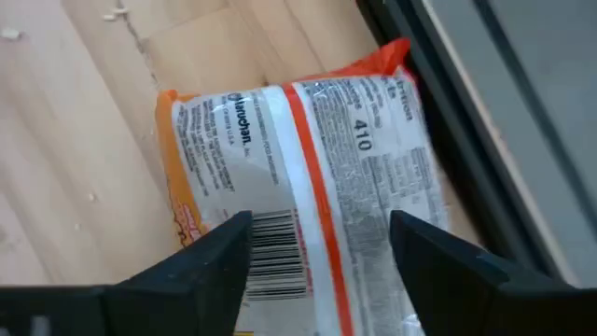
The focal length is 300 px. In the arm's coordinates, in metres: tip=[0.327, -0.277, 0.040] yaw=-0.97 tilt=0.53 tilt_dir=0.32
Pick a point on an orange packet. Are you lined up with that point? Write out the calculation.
Orange packet: pixel (298, 177)
Where the gripper would land: (321, 221)
Offset right in the picture ~ -0.010 m
Offset up in the picture ~ 0.016 m
Picture right, in the arm's axes = (cos(yaw), sin(yaw)) = (cos(-0.97), sin(-0.97)) = (0.565, -0.825)
Picture up, in the arm's axes = (-sin(yaw), cos(yaw)) = (0.825, 0.565)
Move = offset right * picture right + offset up * picture up = -0.010 * (0.565, -0.825) + 0.016 * (0.825, 0.565) = (0.008, 0.017) m
Target = tip + move = (0.327, -0.277) + (0.008, 0.017) = (0.335, -0.260) m
Distance to move = sqrt(0.008**2 + 0.017**2) = 0.019 m
Lined up (within 0.02 m)? 0.019 < 0.02, so yes
